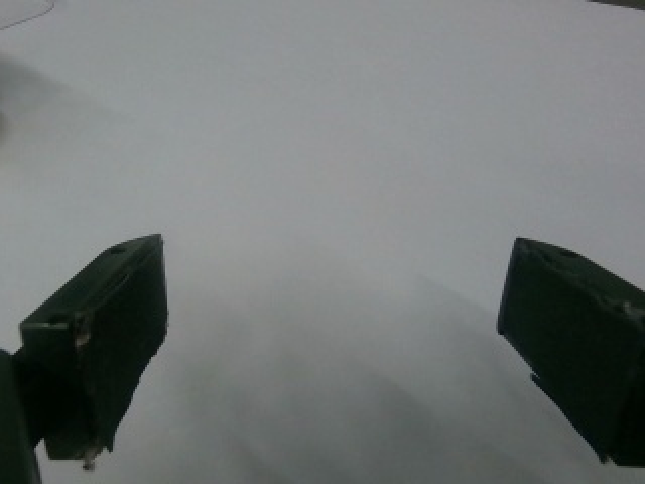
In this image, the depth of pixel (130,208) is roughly 0.17 m.
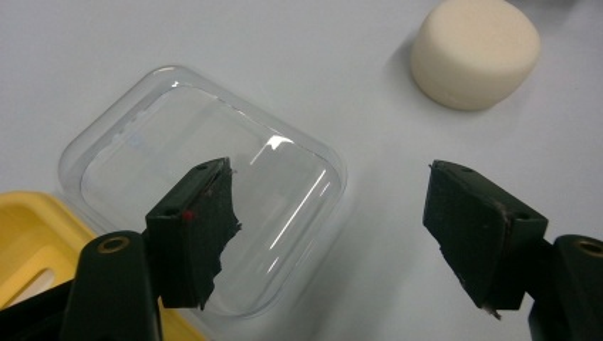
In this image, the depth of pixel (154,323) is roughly 0.05 m.
